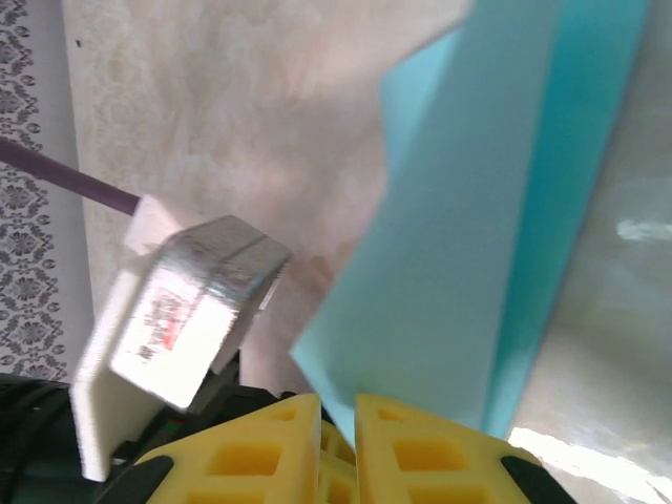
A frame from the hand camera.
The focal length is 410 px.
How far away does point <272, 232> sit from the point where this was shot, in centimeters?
19.6 cm
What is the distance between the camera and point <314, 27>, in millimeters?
160 mm
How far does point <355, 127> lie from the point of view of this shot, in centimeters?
14.9 cm
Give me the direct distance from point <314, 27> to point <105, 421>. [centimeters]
15.3 cm
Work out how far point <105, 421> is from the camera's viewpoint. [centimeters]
11.4 cm
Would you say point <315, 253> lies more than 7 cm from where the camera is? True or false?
true
